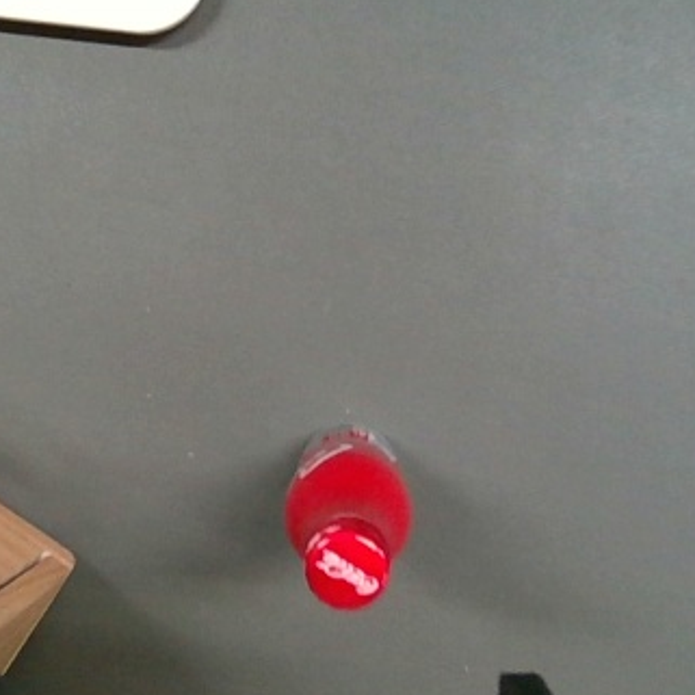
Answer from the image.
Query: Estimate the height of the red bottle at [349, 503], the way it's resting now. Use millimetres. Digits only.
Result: 184
